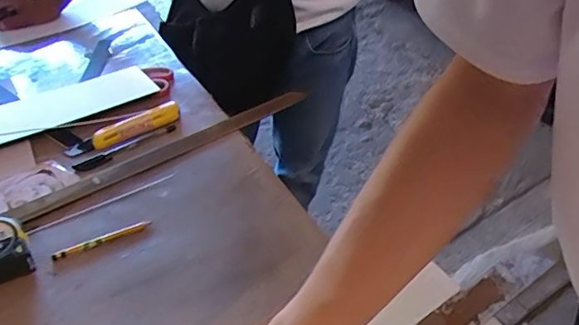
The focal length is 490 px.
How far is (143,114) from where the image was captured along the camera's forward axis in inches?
27.54

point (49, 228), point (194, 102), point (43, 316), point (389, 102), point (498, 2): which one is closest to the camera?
point (498, 2)

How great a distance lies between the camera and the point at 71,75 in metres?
0.83

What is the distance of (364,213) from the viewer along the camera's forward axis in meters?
0.34

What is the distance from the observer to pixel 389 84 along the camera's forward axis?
2194 millimetres

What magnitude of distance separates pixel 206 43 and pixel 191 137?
0.20 meters

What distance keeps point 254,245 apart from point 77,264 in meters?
0.19

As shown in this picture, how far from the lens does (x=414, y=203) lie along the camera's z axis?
1.094ft

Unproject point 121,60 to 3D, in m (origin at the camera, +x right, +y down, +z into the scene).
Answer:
(-0.285, -0.174, 0.840)

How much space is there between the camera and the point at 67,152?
2.175 feet

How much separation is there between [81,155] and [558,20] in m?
0.57

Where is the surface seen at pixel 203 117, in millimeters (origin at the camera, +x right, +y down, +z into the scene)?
(-125, -66, 721)

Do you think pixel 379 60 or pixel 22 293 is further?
pixel 379 60

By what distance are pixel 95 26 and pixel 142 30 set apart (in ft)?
0.35

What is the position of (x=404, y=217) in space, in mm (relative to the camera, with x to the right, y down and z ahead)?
(77, 37, 333)

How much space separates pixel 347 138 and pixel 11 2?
121.3cm

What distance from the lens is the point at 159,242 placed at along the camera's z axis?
1.827ft

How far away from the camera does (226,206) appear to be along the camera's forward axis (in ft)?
1.98

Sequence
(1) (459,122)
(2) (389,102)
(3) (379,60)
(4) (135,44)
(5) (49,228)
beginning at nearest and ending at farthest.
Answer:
(1) (459,122), (5) (49,228), (4) (135,44), (2) (389,102), (3) (379,60)

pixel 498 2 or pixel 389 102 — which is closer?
pixel 498 2

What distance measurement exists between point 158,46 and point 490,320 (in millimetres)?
681

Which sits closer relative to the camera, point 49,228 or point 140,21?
point 49,228

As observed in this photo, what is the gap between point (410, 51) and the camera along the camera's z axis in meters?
2.39
